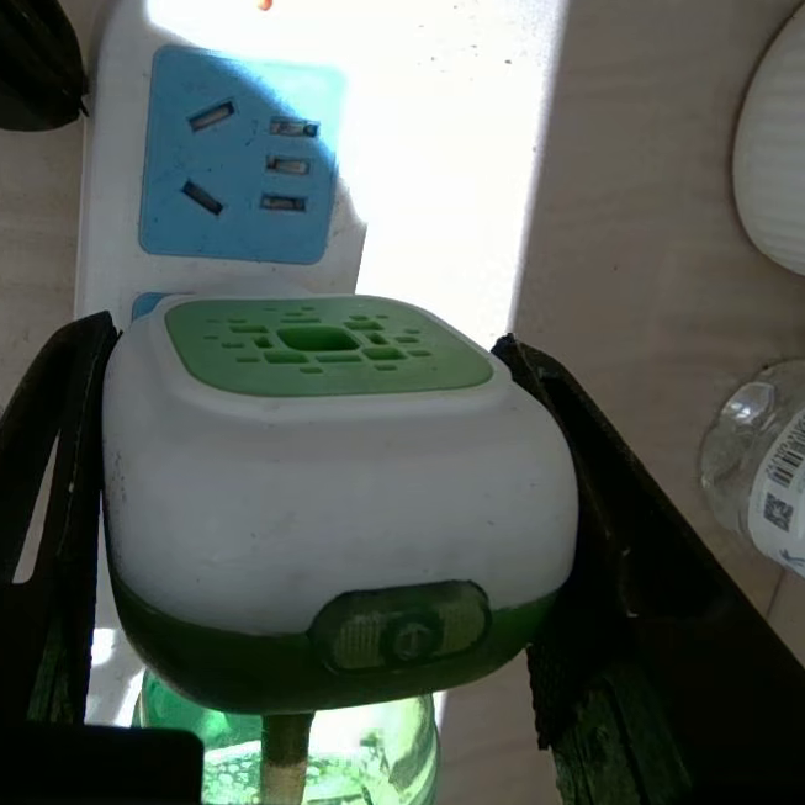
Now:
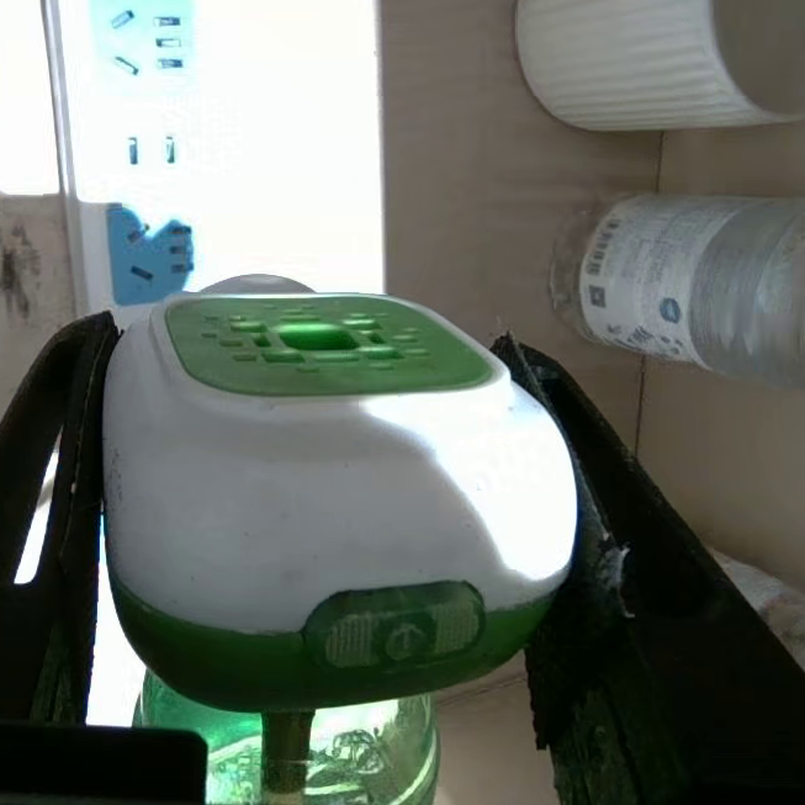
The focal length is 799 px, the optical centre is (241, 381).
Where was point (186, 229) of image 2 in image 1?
hidden
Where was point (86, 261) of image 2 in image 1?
hidden
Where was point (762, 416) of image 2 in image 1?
out of view
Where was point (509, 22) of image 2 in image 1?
[728, 114]
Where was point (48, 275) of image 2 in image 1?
hidden
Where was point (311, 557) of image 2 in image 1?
moved
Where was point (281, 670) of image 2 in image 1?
on the gripper
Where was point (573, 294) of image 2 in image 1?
[738, 491]
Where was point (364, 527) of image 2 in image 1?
moved
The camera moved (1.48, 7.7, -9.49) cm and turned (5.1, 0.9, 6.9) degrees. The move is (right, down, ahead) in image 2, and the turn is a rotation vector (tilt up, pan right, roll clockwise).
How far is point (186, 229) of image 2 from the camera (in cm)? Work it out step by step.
Same point in image 1: hidden, so can't triangulate
Depth by eye ≈ 27.1 cm
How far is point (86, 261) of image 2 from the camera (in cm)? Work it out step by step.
Same point in image 1: hidden, so can't triangulate
Depth by eye ≈ 26.3 cm
